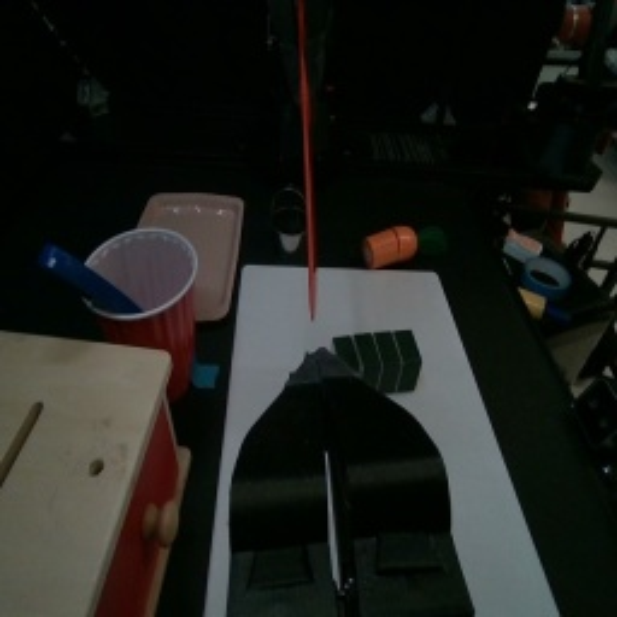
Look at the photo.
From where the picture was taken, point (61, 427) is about twenty-four centimetres away.
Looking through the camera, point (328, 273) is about fifty-four centimetres away.
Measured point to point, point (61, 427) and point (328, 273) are thirty-seven centimetres apart.
